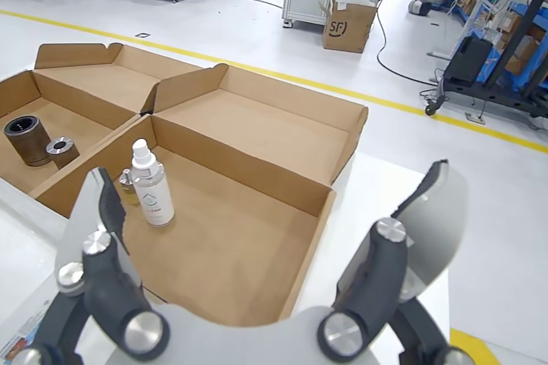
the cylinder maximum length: 86 millimetres
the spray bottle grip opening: 40 millimetres
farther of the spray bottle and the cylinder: the cylinder
